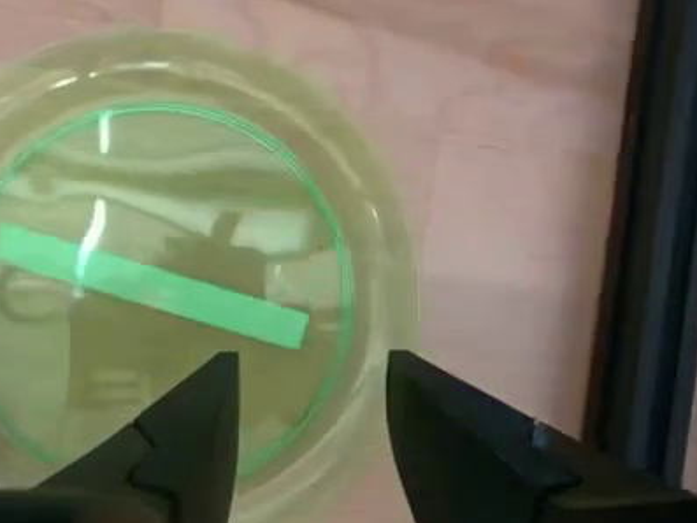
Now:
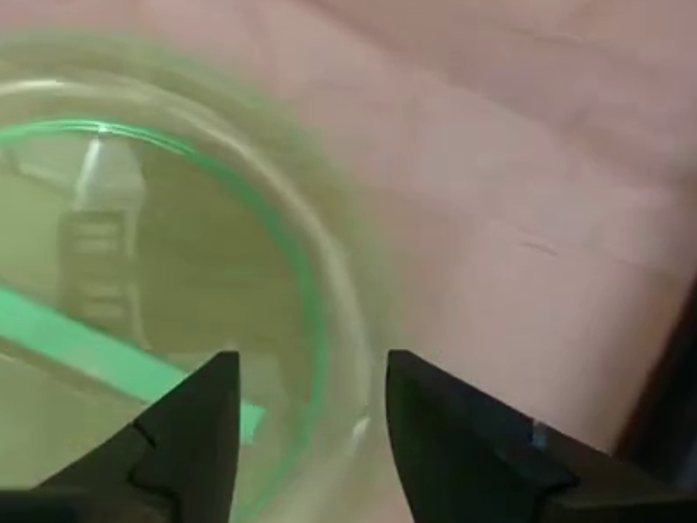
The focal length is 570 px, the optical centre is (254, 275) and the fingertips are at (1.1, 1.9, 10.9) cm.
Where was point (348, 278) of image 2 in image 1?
[367, 193]
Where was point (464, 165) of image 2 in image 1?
[425, 94]
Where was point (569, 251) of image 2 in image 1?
[516, 147]
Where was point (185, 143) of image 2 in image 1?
[215, 110]
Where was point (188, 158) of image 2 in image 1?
[220, 122]
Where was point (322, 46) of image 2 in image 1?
[303, 25]
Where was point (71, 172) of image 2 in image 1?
[127, 145]
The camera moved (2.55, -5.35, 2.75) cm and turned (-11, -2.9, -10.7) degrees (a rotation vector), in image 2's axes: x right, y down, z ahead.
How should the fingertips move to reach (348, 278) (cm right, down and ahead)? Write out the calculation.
Same point in image 1: (367, 193)
Lens distortion: small
With the camera's turn undone = (367, 193) rotated by (11, 2.9, 10.7) degrees = (428, 103)
Shift in y = 103 - 278 = -175 px
Pixels from centre = 103 - 275 = -172 px
Depth = (focal length · move down - pixels from centre · move ahead) / shift = (570 · (-5.35) - (-172) · 2.75) / (-175) = (-3049.5 - (-473)) / (-175) = -2576.5 / (-175) = 14.7 cm
Right of the camera = (x - centre x) · depth / focal length = (348 - 254) · 14.7 / 570 = 2.4 cm
Down from the camera = (y - centre y) · depth / focal length = (278 - 275) · 14.7 / 570 = 0.1 cm
From the fingertips = (right, down, depth) - fingertips = (2.4, 0.1, 14.7) - (1.1, 1.9, 10.9) = (1.3, -1.8, 3.8) cm
Between the fingers? no
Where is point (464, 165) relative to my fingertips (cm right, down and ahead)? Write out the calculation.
Same point in image 1: (425, 94)
Lens distortion: small
With the camera's turn undone = (425, 94) rotated by (11, 2.9, 10.7) degrees = (517, 3)
Shift in y = 3 - 165 = -162 px
Pixels from centre = 3 - 275 = -272 px
Depth = (focal length · move down - pixels from centre · move ahead) / shift = (570 · (-5.35) - (-272) · 2.75) / (-162) = (-3049.5 - (-748)) / (-162) = -2301.5 / (-162) = 14.2 cm
Right of the camera = (x - centre x) · depth / focal length = (464 - 254) · 14.2 / 570 = 5.2 cm
Down from the camera = (y - centre y) · depth / focal length = (165 - 275) · 14.2 / 570 = -2.7 cm
From the fingertips = (right, down, depth) - fingertips = (5.2, -2.7, 14.2) - (1.1, 1.9, 10.9) = (4.1, -4.6, 3.3) cm
Between the fingers? no
